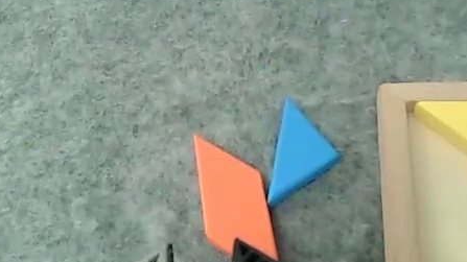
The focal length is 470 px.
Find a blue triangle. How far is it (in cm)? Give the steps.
Pixel: (303, 153)
Endpoints: (276, 152), (335, 163)
Span in the image = sqrt((335 - 276)^2 + (163 - 152)^2) = 60 px
Real span: about 2.3 cm
Distance from the camera = focal length * real span / span in the image = 470 * 2.3 / 60 = 18.0 cm
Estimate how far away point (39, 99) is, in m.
0.228
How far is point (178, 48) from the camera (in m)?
0.231
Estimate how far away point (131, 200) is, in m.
0.197
